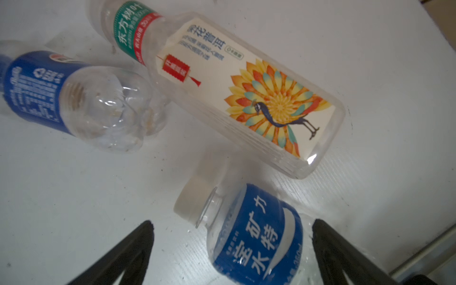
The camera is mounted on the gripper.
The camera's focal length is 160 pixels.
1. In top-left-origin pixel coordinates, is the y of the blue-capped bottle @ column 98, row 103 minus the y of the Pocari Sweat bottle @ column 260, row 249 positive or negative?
Negative
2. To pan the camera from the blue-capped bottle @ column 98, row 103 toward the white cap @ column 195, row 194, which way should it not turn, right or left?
Left
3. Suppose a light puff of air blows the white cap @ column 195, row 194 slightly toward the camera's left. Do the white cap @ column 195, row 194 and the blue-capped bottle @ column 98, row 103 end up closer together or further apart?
Closer together
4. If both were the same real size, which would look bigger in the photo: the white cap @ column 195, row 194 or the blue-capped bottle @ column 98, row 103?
The blue-capped bottle
